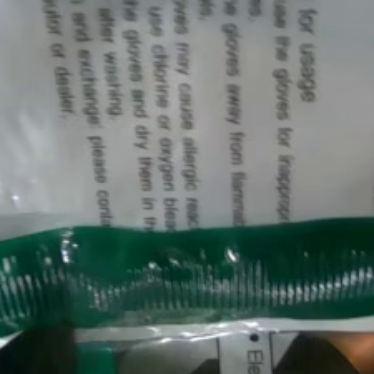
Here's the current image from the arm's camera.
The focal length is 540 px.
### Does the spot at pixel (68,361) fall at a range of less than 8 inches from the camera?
yep

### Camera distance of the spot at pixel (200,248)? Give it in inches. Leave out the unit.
3.4

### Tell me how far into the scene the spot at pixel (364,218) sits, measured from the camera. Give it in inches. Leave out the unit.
3.4

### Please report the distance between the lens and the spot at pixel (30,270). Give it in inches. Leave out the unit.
3.5

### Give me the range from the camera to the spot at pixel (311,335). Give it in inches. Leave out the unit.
3.7

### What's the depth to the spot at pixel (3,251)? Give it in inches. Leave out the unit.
3.5

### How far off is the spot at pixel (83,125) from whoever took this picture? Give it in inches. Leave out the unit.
3.2

